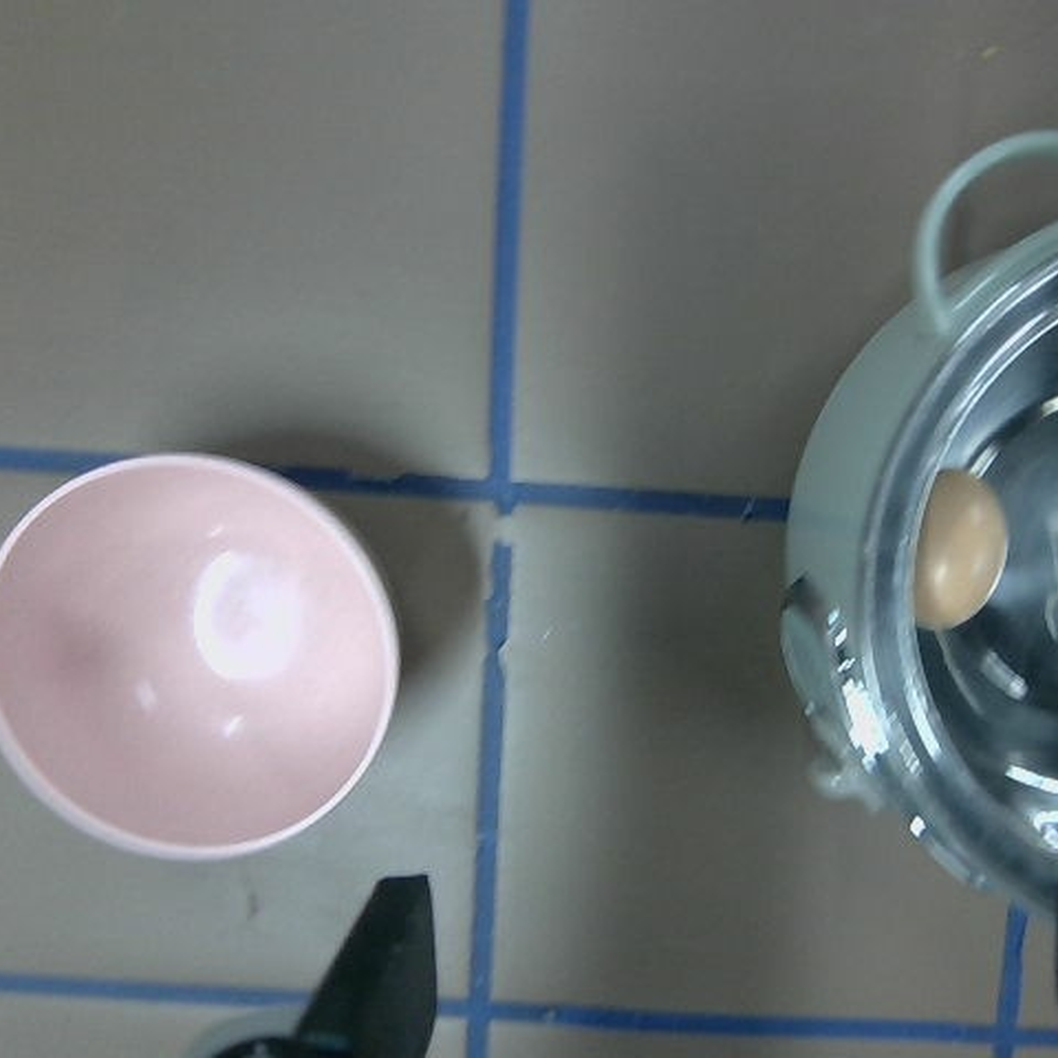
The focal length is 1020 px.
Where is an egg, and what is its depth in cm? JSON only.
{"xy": [964, 538], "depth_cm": 36.8}
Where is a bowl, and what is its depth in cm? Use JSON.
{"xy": [184, 640], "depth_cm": 43.0}
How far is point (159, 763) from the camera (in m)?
0.398
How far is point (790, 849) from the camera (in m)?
0.478
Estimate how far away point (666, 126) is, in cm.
42.8
